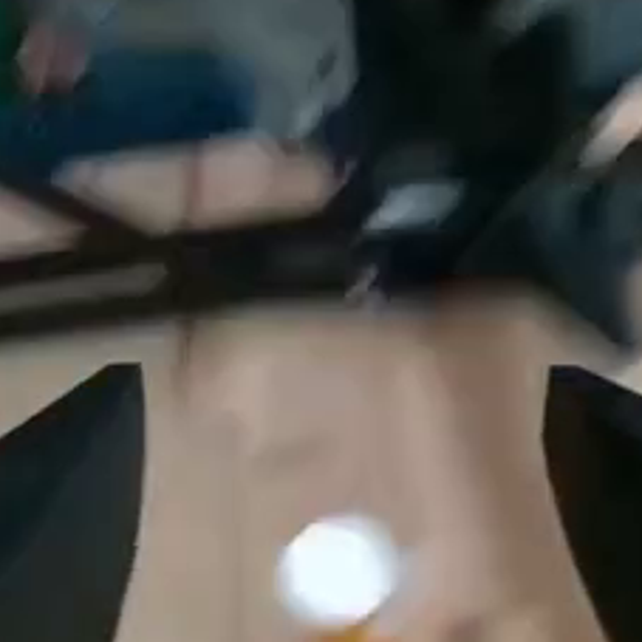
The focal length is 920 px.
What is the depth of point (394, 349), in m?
0.553
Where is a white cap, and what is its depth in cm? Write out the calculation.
Position in the image: (340, 561)
Endpoints: (278, 571), (400, 571)
Span in pixels = 400 - 278 = 122 px
Actual span ≈ 5.1 cm
Distance = focal length · actual span / span in pixels = 920 · 5.1 / 122 = 38.5 cm
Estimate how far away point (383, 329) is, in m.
0.565
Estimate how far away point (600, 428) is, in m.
0.090
